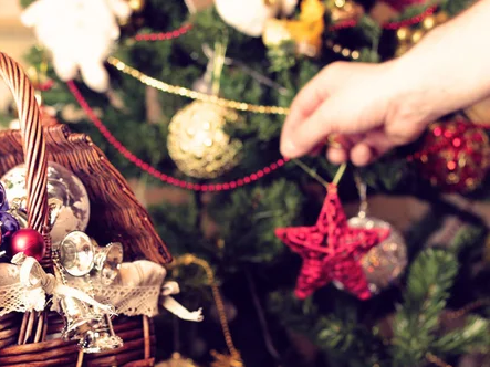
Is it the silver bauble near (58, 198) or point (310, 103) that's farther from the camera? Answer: point (310, 103)
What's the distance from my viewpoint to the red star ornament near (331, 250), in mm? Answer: about 1193 millimeters
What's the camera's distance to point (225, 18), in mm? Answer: about 1270 millimeters
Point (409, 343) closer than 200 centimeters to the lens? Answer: yes
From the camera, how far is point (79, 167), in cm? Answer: about 107.8 centimeters
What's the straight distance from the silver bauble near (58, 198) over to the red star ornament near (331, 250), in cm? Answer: about 30.5 centimeters
